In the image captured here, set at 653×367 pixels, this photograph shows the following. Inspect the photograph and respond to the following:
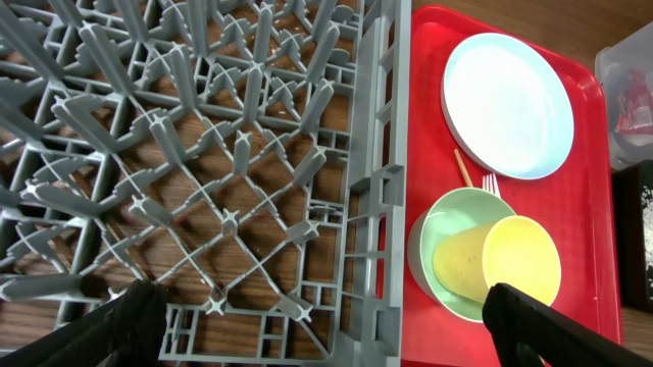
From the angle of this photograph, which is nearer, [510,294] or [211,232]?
[510,294]

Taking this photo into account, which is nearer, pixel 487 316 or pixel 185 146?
pixel 487 316

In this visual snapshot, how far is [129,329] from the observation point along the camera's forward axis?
0.257 ft

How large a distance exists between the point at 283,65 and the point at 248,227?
0.536 ft

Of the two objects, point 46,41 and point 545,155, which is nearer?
point 46,41

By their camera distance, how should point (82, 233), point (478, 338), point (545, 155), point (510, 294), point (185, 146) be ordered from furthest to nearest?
point (545, 155)
point (478, 338)
point (185, 146)
point (82, 233)
point (510, 294)

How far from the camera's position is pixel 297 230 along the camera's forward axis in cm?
25.0

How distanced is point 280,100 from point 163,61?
103 mm

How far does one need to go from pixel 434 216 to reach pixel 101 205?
0.29 meters

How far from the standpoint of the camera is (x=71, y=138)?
25.9 cm

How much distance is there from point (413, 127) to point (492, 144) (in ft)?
0.33

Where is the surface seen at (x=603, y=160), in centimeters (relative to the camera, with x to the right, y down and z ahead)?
(35.3, -3.1, 41.7)

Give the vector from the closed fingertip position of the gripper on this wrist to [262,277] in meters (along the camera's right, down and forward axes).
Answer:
(-0.054, 0.046, 0.186)

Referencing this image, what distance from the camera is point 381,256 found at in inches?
9.08

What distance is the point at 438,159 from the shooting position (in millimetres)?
361

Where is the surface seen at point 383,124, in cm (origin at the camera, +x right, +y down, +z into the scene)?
(4.7, -5.0, 28.0)

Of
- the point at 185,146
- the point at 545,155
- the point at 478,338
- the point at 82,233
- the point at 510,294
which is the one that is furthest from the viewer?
the point at 545,155

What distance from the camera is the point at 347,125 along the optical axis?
0.34 m

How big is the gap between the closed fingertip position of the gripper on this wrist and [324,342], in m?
0.21

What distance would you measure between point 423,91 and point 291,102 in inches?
6.41

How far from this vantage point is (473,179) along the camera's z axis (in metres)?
0.36

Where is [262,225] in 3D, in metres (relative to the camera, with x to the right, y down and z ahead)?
(-0.057, 0.037, 0.293)

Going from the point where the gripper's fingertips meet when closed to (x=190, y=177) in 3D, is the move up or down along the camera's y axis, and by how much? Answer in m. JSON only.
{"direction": "up", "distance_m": 0.039}

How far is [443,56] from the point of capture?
0.40 meters

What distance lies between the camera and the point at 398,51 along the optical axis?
26.0 cm

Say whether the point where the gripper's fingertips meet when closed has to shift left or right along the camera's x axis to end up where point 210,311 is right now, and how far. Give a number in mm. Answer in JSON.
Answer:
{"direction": "left", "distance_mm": 87}

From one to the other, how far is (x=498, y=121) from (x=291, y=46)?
0.841 ft
